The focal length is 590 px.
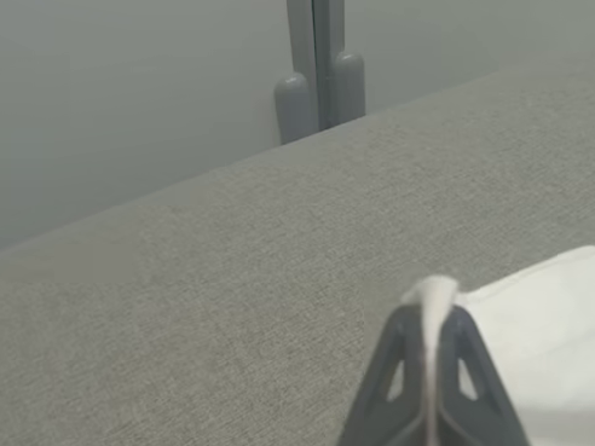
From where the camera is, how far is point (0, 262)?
11.86 inches

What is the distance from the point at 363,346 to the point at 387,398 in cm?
15.1

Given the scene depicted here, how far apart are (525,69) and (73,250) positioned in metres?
0.296

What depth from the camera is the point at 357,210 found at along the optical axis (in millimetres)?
295

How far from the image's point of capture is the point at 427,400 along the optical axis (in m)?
0.082

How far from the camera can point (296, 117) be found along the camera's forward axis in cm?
64.9

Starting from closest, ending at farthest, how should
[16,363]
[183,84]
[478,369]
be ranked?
[478,369] → [16,363] → [183,84]

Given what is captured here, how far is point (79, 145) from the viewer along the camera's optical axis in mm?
559

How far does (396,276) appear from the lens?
258mm

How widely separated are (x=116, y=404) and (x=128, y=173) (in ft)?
1.282

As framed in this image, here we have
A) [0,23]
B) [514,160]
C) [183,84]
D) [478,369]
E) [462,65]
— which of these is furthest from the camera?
[462,65]

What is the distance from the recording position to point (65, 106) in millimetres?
535

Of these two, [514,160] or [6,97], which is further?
[6,97]

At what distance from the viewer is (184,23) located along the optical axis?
0.542m

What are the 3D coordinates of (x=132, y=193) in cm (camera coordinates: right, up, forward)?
(-15.0, 2.4, 60.8)

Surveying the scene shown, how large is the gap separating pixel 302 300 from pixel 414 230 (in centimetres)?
6.5

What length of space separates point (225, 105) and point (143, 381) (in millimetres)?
410

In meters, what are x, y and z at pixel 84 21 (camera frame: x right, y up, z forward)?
(-0.155, 0.150, 0.505)

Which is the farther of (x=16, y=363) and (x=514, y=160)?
(x=514, y=160)

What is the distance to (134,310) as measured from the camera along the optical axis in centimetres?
26.5

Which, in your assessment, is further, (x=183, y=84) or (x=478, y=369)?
(x=183, y=84)

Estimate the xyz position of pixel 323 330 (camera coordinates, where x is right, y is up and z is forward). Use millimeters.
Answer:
(10, -44, 242)

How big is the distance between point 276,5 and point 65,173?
0.236m
